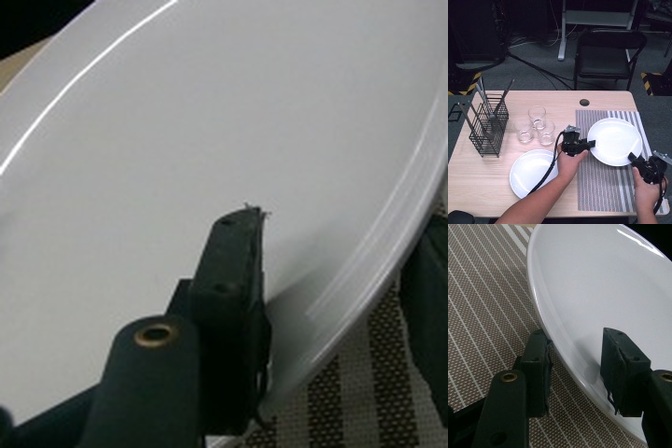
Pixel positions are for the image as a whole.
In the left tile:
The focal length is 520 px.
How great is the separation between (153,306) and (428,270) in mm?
73

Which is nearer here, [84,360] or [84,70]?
[84,360]

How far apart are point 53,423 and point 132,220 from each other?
107 millimetres

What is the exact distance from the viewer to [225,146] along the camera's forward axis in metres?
0.165

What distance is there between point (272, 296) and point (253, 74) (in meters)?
0.095

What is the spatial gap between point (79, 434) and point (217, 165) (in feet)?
0.349

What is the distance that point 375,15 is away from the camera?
131mm

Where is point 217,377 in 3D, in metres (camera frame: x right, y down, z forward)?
(-0.001, 0.022, 0.074)

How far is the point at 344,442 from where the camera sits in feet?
0.509

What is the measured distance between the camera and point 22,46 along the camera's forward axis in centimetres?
172.3

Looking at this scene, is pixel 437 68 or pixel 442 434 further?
pixel 442 434

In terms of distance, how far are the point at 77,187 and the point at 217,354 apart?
13.6cm

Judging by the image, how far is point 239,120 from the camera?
16.6 cm

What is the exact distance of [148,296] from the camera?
13.7 cm

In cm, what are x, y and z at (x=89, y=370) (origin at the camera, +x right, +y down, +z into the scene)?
(-3.1, 3.5, 12.7)

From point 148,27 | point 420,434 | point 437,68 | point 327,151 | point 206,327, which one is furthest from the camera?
point 148,27

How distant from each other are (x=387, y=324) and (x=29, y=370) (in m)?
0.109

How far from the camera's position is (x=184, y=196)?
164 mm

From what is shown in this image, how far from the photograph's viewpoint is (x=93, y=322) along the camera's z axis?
0.143 meters

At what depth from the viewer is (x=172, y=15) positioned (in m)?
0.212

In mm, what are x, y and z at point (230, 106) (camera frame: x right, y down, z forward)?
(2, -39, 171)

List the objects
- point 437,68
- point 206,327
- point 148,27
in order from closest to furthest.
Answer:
1. point 206,327
2. point 437,68
3. point 148,27

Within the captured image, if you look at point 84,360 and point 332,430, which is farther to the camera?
point 332,430
